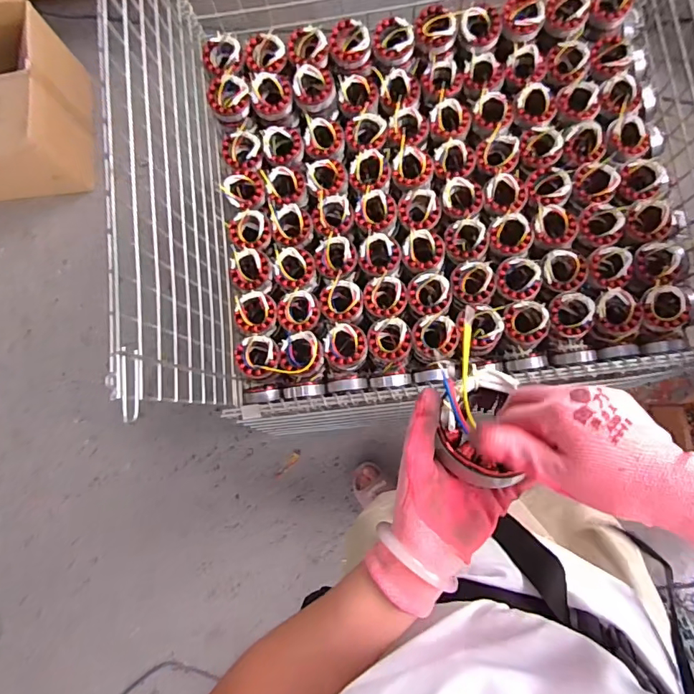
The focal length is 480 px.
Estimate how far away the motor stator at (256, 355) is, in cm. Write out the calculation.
Edge pixels: (234, 356), (279, 356)
Real size ≈ 9.0 cm
Apparent size = 279 − 234 = 45 px
Distance = focal length × real size / apparent size = 480 × 9.0 / 45 = 96.0 cm
